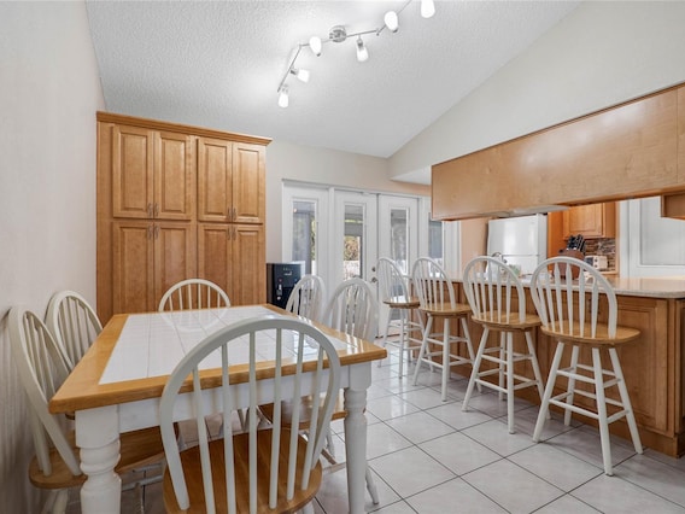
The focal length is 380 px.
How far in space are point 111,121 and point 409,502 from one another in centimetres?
311

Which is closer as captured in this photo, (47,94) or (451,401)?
(47,94)

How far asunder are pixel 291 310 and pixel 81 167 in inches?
59.6

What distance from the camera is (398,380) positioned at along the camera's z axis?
3232 millimetres

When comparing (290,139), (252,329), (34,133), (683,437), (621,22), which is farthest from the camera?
(290,139)

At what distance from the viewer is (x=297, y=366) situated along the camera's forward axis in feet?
3.44

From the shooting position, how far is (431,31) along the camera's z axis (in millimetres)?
2822

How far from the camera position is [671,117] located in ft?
7.46

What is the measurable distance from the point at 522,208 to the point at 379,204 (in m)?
1.92

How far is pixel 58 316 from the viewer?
161 cm

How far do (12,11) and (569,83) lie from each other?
128 inches

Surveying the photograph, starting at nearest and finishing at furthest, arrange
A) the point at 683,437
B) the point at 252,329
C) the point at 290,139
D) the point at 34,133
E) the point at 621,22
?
the point at 252,329, the point at 34,133, the point at 683,437, the point at 621,22, the point at 290,139

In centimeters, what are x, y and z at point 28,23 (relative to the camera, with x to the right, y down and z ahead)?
(-107, -80, 132)

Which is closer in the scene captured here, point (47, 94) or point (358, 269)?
point (47, 94)

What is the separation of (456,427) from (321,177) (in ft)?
9.61

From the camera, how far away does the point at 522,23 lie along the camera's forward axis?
9.38 ft

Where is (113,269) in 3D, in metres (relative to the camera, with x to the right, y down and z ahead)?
(-1.69, 0.09, 2.84)

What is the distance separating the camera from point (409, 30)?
2.80 meters

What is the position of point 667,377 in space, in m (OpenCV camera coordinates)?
(1.75, 0.65, 1.96)

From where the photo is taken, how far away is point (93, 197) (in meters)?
2.67

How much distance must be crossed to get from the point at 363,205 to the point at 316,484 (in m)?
3.84

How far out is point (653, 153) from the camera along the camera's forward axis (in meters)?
2.39

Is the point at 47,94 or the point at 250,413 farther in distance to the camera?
the point at 47,94
